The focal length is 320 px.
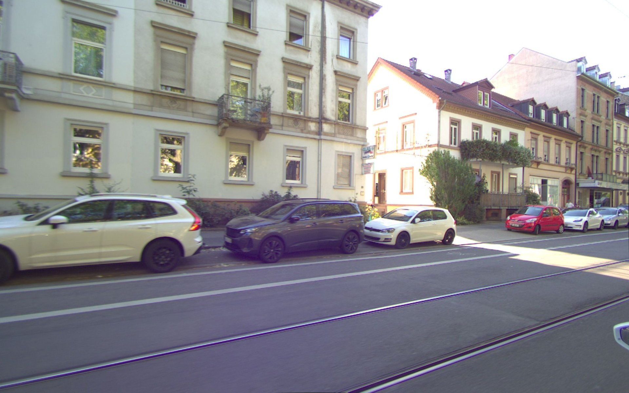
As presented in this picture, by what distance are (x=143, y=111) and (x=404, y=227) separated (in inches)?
437

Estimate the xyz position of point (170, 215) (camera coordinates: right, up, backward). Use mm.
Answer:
(-3340, -376, -7360)

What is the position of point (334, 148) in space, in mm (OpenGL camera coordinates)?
(970, 2671, -17708)

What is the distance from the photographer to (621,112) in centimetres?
4259

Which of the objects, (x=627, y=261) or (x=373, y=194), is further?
(x=373, y=194)

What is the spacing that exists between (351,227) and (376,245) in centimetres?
164

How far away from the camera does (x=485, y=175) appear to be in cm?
2565

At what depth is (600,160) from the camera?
3844 cm

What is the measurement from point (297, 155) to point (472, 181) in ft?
41.2

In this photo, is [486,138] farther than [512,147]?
No

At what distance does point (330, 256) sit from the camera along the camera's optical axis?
9232mm

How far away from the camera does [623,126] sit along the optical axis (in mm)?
42280

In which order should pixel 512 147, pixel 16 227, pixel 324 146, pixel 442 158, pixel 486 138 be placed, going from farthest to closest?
pixel 512 147 → pixel 486 138 → pixel 442 158 → pixel 324 146 → pixel 16 227

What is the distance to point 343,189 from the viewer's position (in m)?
18.1

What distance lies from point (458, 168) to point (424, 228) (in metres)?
9.99

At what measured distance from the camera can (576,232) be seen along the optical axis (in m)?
17.3

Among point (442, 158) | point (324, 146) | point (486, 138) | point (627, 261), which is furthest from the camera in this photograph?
point (486, 138)

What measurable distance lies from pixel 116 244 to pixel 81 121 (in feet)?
25.4

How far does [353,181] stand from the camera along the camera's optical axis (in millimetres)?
18476

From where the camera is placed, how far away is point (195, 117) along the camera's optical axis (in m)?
13.9

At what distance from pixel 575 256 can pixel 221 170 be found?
43.0 feet

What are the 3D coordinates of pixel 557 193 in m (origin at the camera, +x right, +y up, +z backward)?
(24.15, 0.51, -32.40)

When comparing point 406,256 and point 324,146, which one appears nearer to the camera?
point 406,256
